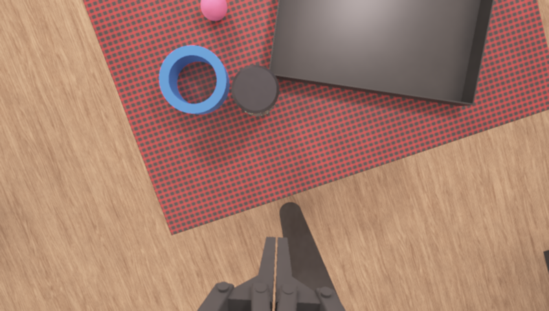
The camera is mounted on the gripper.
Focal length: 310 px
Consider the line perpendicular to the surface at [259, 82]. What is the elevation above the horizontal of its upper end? ~90°
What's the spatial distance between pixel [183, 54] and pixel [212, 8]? ~3.4 inches
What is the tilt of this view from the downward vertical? ~6°
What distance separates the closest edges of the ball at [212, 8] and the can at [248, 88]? ~4.2 inches
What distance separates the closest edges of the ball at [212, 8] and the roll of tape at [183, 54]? ~2.0 inches
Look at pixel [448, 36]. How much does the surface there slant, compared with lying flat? ~0°
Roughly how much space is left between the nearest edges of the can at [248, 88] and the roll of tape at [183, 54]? ~0.7 inches
